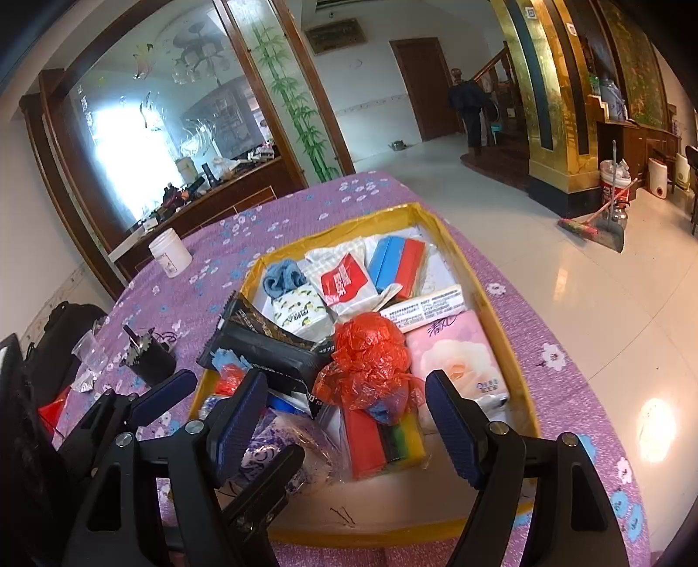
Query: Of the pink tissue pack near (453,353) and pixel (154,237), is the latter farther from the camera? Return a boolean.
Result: True
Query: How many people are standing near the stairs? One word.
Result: One
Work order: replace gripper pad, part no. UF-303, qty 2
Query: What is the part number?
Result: UF-303
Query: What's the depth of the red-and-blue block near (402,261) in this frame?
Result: 248 millimeters.
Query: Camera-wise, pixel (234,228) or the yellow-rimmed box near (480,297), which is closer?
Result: The yellow-rimmed box near (480,297).
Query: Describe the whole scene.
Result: A shallow yellow-rimmed box full of packets, plastic bags and colored blocks sits on a table with a purple floral cloth, with black gripper fingers in the foreground. Behind it is a room with a shiny tiled floor, a large mirror, a gold-colored pillar and a wooden door. A person in dark clothes stands near the stairs.
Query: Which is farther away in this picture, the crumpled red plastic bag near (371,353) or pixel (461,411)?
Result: The crumpled red plastic bag near (371,353).
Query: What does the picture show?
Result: Black grippers are in front of a yellow-rimmed box of assorted packaged items on a purple floral tablecloth.
